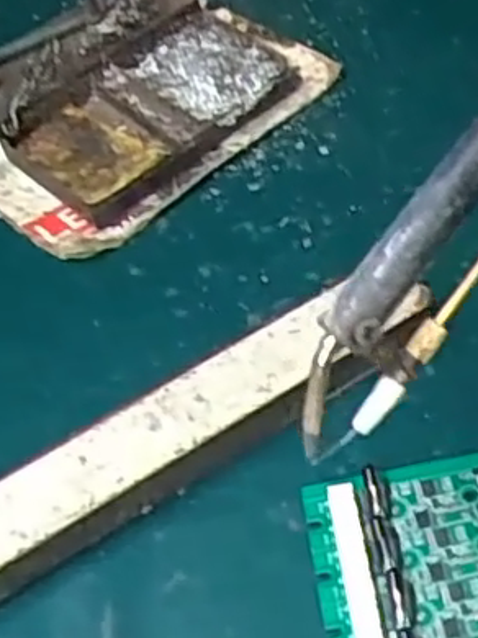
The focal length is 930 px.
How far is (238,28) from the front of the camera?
0.414 m

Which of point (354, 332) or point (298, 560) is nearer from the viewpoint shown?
point (354, 332)

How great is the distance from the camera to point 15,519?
270 millimetres

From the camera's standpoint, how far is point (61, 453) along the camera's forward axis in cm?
28.0

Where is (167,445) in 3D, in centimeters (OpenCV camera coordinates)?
(-2.1, 3.7, 27.8)

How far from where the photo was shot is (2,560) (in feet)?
0.864

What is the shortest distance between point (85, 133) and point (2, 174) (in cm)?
3.8

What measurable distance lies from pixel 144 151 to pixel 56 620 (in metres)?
0.186

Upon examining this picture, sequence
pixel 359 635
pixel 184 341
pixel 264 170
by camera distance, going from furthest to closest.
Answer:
pixel 264 170, pixel 184 341, pixel 359 635

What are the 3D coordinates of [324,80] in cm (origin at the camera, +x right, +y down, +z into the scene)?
(3.7, -10.2, 39.3)

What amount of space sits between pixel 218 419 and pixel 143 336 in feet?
0.192

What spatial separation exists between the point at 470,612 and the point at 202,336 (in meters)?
0.131

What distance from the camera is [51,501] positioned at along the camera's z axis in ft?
0.891

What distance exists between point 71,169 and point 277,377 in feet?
0.457

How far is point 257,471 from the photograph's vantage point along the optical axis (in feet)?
0.948

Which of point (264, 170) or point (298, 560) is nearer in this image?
point (298, 560)

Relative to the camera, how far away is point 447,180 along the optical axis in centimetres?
20.7

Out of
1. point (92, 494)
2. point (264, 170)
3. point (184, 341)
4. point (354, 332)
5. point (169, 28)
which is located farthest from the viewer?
point (169, 28)

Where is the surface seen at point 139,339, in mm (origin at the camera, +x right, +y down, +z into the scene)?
(-34, 7, 325)

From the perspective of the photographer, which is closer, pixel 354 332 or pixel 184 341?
pixel 354 332

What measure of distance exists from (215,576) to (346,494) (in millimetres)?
45

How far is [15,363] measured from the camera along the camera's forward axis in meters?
0.331

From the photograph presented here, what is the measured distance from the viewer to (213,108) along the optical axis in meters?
0.381
